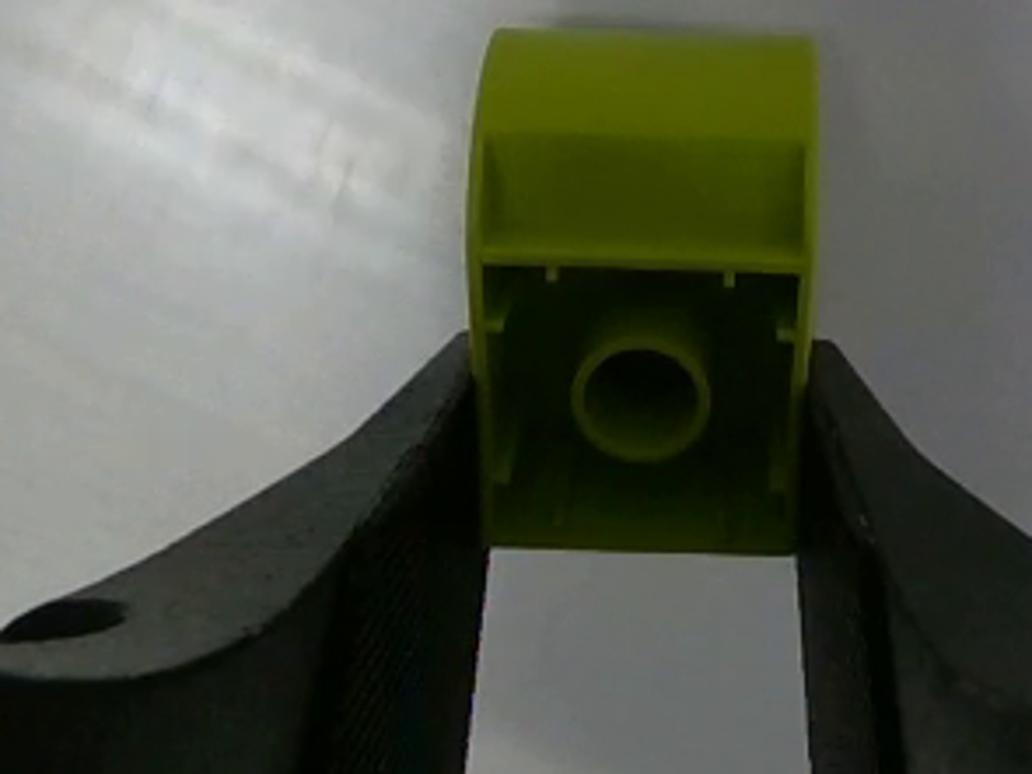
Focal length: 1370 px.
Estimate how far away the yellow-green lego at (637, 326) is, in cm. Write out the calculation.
Actual size ≈ 4.9 cm
Edges: (630, 547), (648, 32)
Apparent size = √((648 - 630)² + (547 - 32)²) = 515 px
Depth = focal length × actual size / apparent size = 1370 × 4.9 / 515 = 13.0 cm
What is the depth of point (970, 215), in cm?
15.1
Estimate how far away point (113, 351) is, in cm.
15.7
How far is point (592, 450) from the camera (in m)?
0.13
